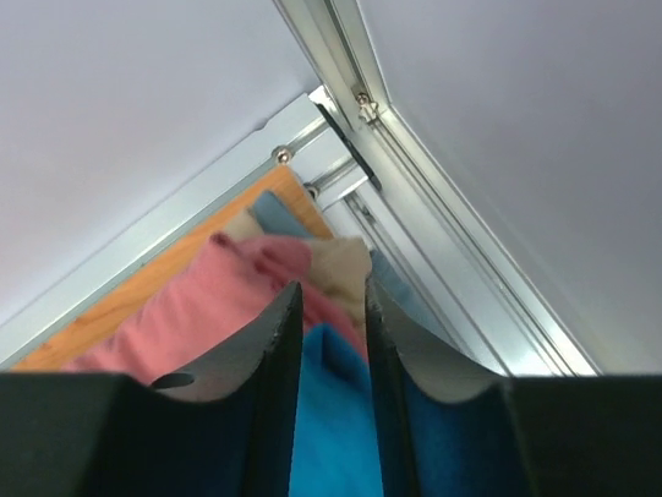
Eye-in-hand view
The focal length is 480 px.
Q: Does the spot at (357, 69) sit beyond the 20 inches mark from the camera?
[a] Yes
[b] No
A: b
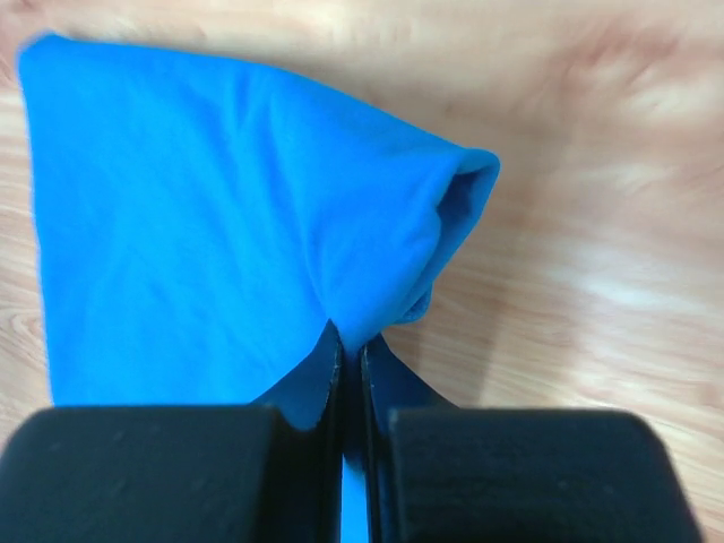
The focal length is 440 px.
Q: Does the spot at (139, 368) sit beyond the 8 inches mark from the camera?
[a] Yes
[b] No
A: a
